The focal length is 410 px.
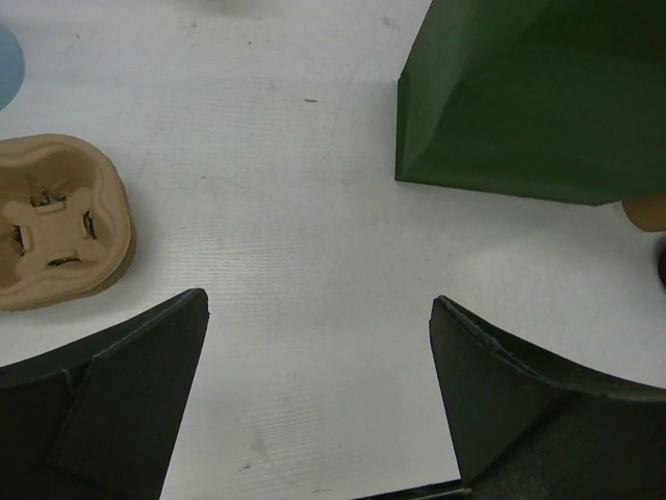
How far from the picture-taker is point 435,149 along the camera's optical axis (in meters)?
0.305

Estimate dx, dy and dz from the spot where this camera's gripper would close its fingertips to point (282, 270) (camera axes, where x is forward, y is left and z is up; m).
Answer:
(0.196, 0.036, 0.004)

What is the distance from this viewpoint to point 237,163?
0.353 m

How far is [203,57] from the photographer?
1.190 feet

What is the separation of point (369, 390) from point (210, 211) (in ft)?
0.655

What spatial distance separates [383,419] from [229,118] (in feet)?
0.952

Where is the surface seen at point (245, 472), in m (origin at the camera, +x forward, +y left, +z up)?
(0.310, 0.065, -0.166)

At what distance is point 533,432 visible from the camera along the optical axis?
0.235 ft

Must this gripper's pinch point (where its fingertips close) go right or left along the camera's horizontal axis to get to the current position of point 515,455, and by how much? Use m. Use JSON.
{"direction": "right", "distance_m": 0.041}

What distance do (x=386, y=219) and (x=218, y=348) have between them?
0.184 meters

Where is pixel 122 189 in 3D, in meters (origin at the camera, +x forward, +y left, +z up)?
(0.273, 0.140, 0.044)

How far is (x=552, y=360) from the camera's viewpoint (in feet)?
0.283

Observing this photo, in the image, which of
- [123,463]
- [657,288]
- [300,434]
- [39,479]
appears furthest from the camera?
[657,288]

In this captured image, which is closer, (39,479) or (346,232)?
(39,479)

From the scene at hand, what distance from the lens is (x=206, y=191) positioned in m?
0.342

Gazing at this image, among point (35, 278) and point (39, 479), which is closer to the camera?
point (39, 479)

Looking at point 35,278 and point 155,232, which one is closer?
point 35,278

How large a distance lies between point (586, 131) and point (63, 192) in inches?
14.11

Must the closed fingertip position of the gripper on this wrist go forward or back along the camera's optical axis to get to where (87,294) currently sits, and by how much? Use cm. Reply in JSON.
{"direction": "forward", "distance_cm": 11.2}

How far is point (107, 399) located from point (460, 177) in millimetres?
338

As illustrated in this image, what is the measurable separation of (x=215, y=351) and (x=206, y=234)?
9.4cm

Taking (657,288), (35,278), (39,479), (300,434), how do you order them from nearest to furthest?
(39,479) < (35,278) < (300,434) < (657,288)

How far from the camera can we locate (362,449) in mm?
333

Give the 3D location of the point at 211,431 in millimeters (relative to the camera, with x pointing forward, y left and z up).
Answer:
(309, 91, -135)

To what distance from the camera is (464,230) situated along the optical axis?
39.3cm

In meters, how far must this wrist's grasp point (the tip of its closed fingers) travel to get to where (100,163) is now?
0.200

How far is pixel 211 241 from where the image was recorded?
33.6 cm
